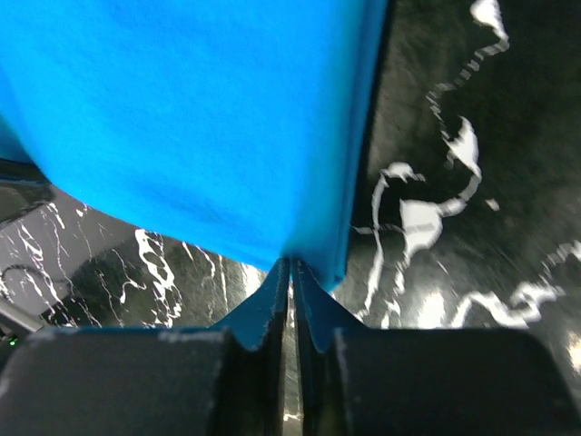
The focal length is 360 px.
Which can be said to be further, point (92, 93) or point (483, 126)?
point (92, 93)

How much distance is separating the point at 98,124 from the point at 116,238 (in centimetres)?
9.8

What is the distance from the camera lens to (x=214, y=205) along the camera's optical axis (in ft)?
0.475

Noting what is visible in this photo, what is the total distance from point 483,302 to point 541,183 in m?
0.048

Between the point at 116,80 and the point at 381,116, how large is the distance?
0.095 meters

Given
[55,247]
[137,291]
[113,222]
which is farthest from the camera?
[55,247]

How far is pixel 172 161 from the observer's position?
5.50 inches

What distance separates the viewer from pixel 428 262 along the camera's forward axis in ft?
0.411

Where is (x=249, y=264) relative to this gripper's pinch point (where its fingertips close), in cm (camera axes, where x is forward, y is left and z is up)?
(2.5, 2.0, -0.2)

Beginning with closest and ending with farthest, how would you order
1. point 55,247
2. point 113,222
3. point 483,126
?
point 483,126
point 113,222
point 55,247

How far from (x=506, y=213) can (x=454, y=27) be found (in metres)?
0.054

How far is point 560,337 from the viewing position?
0.117 metres

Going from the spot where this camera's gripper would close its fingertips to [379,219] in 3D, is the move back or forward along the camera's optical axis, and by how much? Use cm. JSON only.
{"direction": "back", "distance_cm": 2.3}

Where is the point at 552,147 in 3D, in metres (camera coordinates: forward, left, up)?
(0.091, -0.067, 0.019)

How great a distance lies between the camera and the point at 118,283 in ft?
0.834

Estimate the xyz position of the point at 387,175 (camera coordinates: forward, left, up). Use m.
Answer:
(0.116, -0.030, 0.015)

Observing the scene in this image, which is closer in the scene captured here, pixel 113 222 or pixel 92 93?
pixel 92 93

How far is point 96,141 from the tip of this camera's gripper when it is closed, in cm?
9.9

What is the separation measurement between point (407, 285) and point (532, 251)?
4.4 centimetres

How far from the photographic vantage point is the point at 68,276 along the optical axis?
292 millimetres

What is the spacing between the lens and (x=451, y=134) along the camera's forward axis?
0.330 ft

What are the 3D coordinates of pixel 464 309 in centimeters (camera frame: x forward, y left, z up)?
(12.8, -6.2, -3.2)

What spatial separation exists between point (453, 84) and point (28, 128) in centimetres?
19.1

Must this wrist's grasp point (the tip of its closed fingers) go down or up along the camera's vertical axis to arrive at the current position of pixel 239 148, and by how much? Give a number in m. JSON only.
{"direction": "up", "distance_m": 0.045}

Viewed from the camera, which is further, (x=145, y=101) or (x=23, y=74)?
(x=23, y=74)

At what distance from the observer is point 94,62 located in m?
0.126

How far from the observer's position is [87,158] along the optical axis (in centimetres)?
16.1
